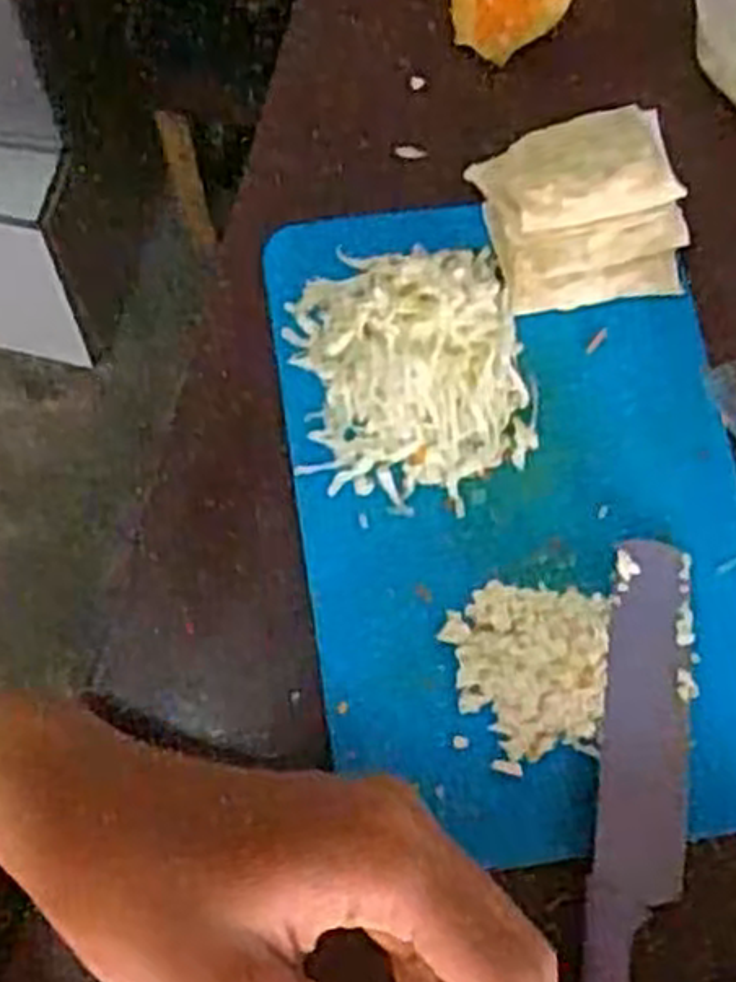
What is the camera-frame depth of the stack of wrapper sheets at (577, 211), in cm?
52.0
